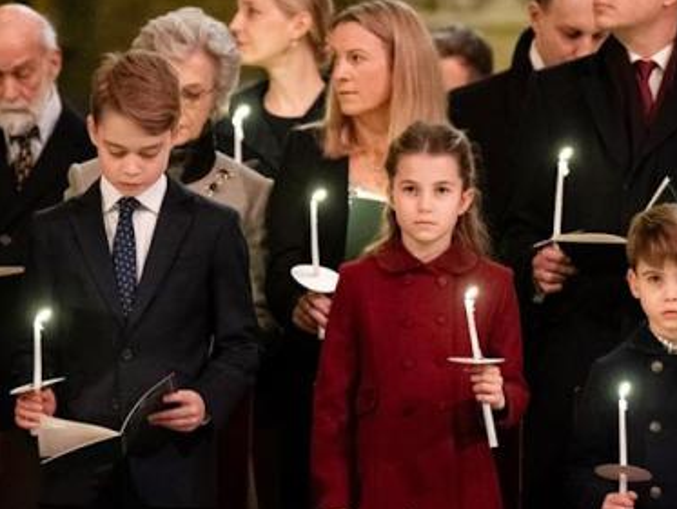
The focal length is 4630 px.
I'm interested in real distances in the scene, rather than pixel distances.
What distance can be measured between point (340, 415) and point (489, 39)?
12.1 meters

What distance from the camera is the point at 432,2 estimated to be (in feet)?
69.3

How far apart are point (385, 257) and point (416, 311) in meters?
0.16

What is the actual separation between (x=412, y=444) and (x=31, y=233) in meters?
0.85

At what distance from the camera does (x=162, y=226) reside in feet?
29.5

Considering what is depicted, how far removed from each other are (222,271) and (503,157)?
6.47 feet

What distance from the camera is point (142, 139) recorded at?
9019 millimetres

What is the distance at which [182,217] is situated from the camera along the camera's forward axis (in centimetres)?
903

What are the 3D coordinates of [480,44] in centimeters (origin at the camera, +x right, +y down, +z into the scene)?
(43, -63, 1397)

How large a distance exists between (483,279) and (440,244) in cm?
14

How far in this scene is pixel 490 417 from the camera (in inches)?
344

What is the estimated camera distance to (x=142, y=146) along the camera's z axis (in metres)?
9.02

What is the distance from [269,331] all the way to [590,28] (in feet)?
6.06

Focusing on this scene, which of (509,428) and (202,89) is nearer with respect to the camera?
(509,428)

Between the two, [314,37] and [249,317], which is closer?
[249,317]

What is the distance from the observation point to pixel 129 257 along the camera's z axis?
9027mm

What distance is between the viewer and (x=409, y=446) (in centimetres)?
903

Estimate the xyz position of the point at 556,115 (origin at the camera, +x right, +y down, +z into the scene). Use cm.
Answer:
(46, -30, 986)

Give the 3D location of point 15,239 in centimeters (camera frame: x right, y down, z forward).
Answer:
(-77, -4, 1099)

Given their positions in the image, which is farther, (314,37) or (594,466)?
(314,37)

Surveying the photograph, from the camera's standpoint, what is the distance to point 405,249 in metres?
9.23
